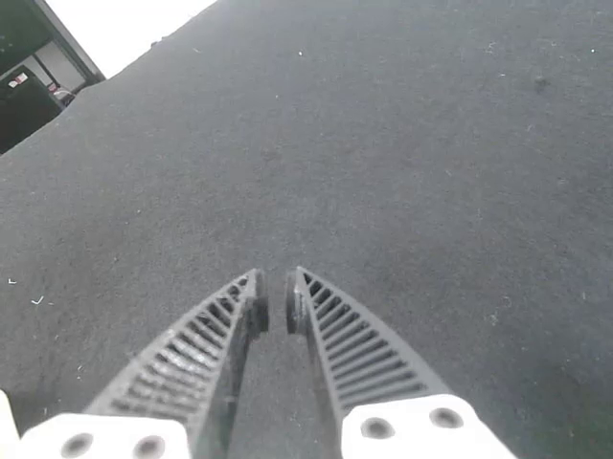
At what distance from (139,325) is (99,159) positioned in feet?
0.503

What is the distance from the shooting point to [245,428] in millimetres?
190

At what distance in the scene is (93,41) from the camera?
8.427 feet

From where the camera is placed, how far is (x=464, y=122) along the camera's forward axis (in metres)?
0.241

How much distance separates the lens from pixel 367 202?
233 millimetres

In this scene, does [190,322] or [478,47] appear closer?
[190,322]

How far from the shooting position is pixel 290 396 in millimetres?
191

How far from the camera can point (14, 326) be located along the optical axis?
0.265 meters

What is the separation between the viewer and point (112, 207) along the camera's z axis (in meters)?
0.294

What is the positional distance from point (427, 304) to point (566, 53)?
0.554 feet

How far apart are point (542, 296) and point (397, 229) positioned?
0.228ft

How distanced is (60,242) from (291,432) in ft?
0.674

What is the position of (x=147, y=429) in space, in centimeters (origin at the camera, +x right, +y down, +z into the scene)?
(-2.7, 3.7, 7.8)

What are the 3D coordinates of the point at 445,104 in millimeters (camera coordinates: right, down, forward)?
(83, -69, 252)

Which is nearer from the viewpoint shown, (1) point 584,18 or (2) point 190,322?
(2) point 190,322

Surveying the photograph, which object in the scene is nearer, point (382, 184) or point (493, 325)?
point (493, 325)

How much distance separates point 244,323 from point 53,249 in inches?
8.98

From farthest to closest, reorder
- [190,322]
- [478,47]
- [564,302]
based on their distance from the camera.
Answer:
[478,47]
[564,302]
[190,322]

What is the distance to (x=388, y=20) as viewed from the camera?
0.309 metres

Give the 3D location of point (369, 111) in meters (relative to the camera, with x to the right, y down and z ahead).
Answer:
(0.042, -0.069, 0.268)

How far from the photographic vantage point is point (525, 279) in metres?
0.187

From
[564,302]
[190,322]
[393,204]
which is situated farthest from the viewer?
[393,204]

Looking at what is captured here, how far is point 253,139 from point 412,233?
0.421ft
